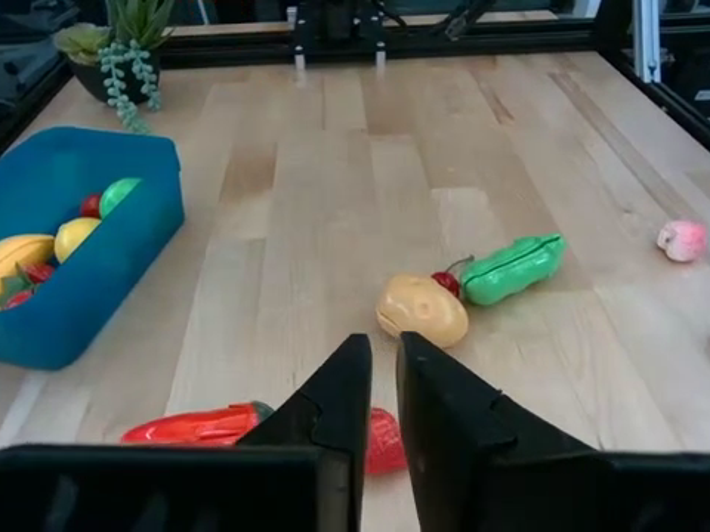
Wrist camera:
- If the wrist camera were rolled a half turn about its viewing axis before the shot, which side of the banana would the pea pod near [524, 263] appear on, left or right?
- left
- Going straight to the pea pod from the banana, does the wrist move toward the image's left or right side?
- right
